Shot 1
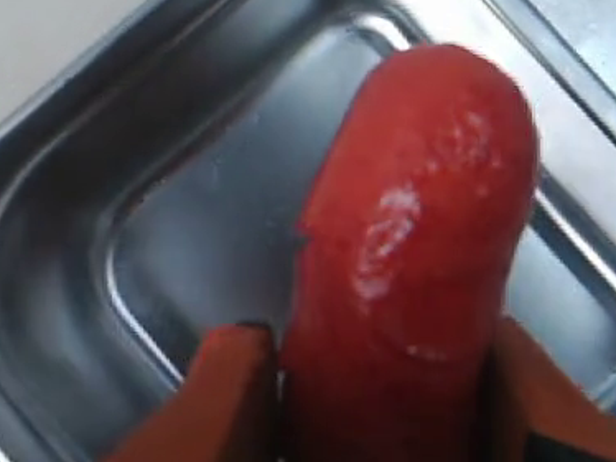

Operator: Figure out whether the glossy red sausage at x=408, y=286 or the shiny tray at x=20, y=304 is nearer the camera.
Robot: glossy red sausage
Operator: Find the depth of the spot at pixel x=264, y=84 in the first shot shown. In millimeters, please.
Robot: 208
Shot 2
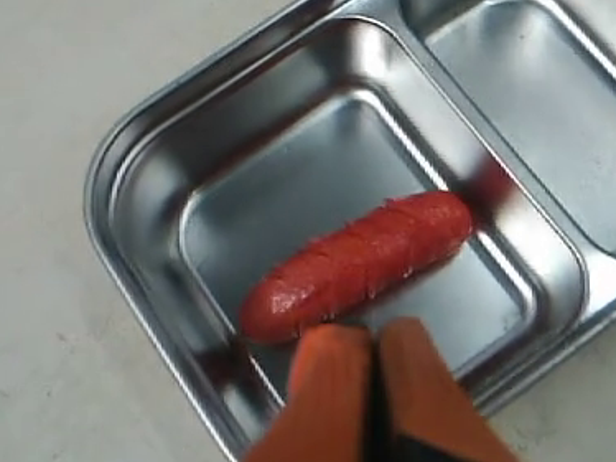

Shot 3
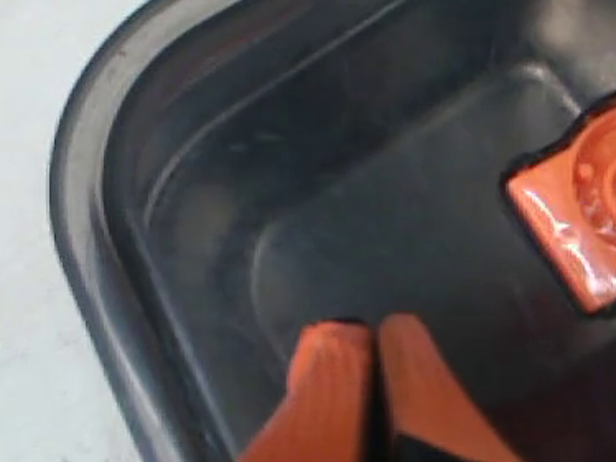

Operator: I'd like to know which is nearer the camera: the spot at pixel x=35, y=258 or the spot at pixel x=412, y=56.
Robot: spot at pixel x=412, y=56
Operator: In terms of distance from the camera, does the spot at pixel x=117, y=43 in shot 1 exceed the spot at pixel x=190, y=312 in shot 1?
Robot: no
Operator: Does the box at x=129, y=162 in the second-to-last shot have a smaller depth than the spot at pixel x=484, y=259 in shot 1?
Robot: no
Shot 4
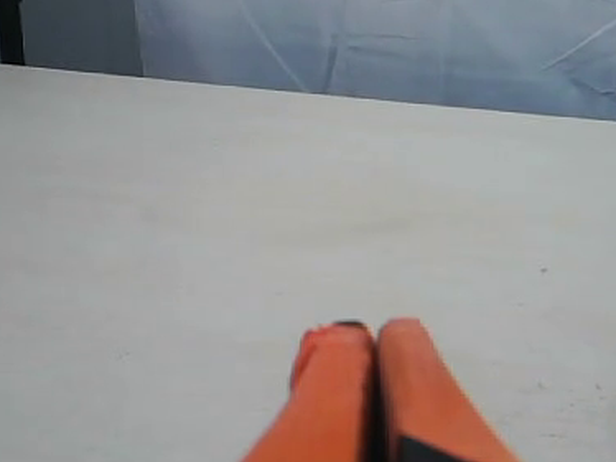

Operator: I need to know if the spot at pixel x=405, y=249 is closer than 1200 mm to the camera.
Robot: yes
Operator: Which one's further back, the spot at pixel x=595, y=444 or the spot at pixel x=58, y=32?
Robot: spot at pixel x=58, y=32
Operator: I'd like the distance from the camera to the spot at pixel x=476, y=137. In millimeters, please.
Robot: 617
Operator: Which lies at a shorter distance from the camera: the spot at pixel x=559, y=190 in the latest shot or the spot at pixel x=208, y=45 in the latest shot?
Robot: spot at pixel x=559, y=190 in the latest shot
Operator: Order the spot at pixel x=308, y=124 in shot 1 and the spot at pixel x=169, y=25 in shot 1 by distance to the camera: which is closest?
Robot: spot at pixel x=169, y=25 in shot 1
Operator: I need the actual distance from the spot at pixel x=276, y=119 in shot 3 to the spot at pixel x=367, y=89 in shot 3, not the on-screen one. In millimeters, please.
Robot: 25
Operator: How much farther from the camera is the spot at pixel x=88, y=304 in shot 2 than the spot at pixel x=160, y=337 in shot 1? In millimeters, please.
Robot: 117
